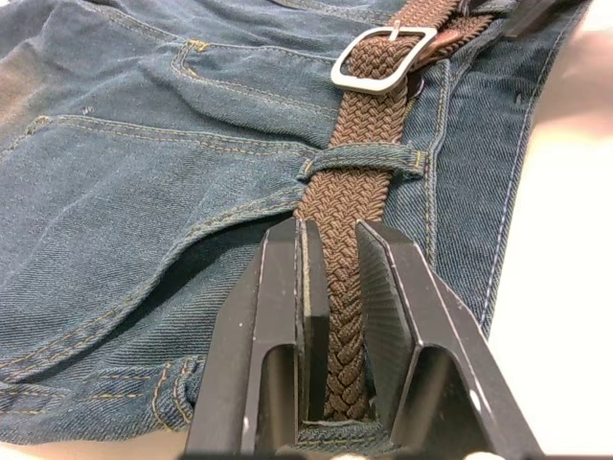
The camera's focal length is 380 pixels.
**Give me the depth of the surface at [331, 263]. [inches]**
4.1 inches, roughly.

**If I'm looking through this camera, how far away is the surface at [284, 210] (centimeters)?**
It's about 12.1 centimeters away.

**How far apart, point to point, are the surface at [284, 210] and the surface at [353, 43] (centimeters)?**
About 9.1 centimeters, straight-line.

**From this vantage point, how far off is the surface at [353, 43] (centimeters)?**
Looks like 16.5 centimeters.

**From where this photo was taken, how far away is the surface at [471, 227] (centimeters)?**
The surface at [471, 227] sits about 12.3 centimeters away.

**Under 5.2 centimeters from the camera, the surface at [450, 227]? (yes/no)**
no

